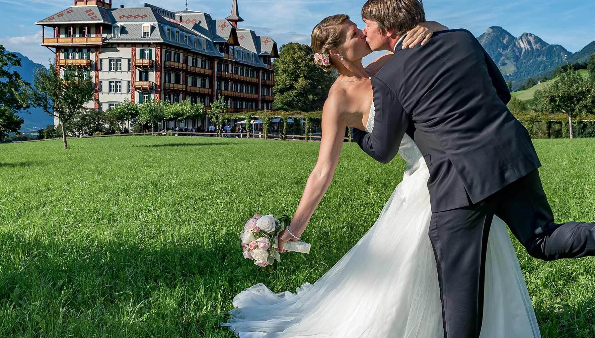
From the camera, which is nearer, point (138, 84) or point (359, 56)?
point (359, 56)

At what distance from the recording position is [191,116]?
2336 inches

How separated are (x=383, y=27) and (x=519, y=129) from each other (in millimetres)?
878

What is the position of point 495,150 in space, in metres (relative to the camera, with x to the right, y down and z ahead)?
(0.97, -0.09, 2.42)

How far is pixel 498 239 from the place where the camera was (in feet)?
9.23

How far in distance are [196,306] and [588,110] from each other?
46479mm

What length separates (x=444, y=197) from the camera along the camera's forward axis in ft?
8.15

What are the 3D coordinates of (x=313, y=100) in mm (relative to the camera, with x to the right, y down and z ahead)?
(2207, -9797, 68387)

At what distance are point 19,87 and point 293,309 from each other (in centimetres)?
3341

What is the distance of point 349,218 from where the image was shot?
706 centimetres

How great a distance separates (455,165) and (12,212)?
24.4 ft

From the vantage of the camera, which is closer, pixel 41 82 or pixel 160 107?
pixel 41 82

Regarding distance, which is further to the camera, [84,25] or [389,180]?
[84,25]

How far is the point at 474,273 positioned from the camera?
8.27 feet

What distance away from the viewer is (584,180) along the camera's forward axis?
10443 millimetres

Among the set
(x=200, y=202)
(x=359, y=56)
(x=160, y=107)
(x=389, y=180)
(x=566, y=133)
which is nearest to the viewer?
(x=359, y=56)

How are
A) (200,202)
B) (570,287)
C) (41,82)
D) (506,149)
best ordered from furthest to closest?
1. (41,82)
2. (200,202)
3. (570,287)
4. (506,149)

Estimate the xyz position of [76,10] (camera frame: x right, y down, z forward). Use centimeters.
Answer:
(-2962, -2123, 6281)

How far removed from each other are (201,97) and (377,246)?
72936 mm

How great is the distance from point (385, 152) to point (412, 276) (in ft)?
2.42

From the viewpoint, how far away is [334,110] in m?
2.80

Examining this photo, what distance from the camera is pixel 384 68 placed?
2515 mm

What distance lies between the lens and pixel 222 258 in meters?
5.12
